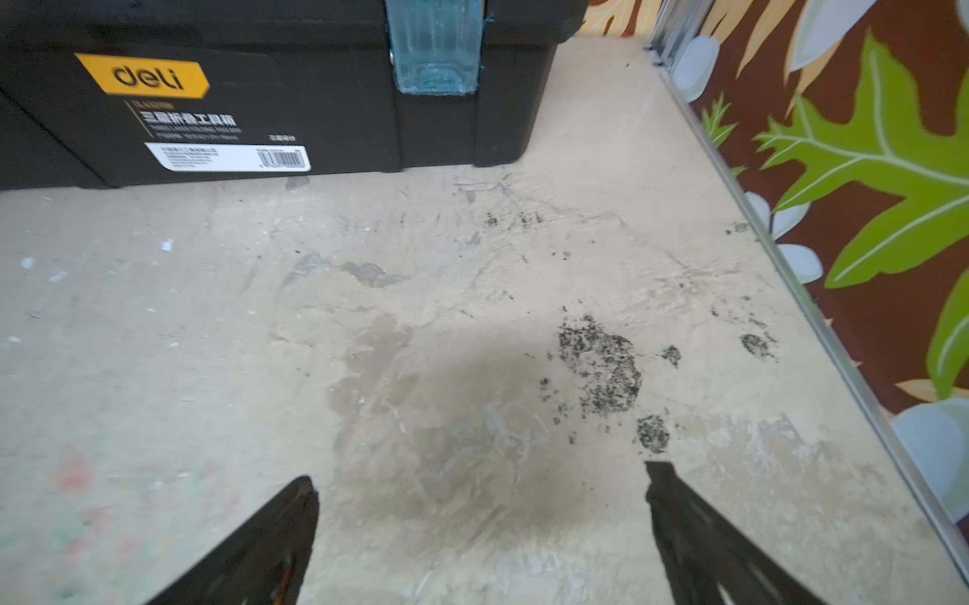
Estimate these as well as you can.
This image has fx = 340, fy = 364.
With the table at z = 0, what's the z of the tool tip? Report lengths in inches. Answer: The tool tip's height over the table is 3.3 inches.
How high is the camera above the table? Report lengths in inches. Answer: The lens's height over the table is 7.5 inches.
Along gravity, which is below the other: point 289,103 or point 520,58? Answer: Of point 289,103 and point 520,58, point 289,103 is lower.
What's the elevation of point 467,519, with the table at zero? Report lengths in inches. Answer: Point 467,519 is 0.0 inches above the table.
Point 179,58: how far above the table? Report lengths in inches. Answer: Point 179,58 is 3.2 inches above the table.
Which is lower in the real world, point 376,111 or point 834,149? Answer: Of point 376,111 and point 834,149, point 834,149 is lower.
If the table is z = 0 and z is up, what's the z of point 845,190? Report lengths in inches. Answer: Measured up from the table, point 845,190 is at 0.8 inches.
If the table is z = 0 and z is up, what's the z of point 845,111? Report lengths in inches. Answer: Relative to the table, the height of point 845,111 is 1.9 inches.
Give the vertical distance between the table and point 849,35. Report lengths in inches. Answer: Point 849,35 is 3.0 inches above the table.
